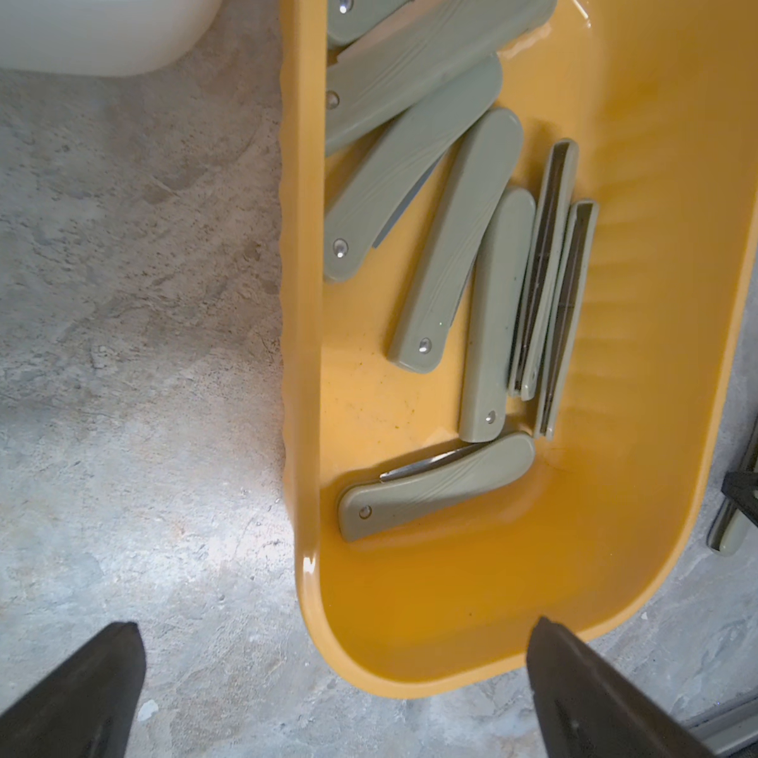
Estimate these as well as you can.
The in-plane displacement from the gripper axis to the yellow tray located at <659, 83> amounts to 13 centimeters to the right and 12 centimeters up.
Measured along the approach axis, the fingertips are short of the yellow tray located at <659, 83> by 14 centimeters.
